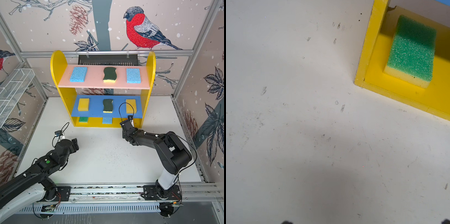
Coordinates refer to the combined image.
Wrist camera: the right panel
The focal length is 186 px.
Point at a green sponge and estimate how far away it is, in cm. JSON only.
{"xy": [412, 53], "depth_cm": 27.4}
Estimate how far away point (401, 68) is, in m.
0.257
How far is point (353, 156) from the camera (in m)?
0.218
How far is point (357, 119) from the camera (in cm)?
24.2
